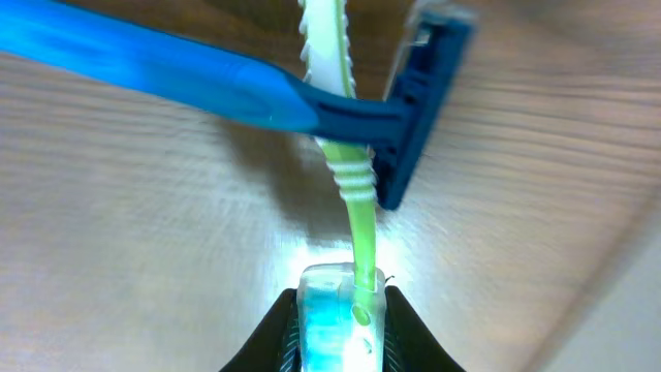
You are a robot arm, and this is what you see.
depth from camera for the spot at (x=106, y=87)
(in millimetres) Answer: 93 mm
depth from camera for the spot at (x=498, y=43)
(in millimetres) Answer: 91 mm
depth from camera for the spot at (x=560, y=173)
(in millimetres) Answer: 111 mm
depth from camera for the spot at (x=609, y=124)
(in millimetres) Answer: 103 mm
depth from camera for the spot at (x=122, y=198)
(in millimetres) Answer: 111 mm
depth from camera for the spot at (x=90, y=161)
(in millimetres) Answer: 104 mm
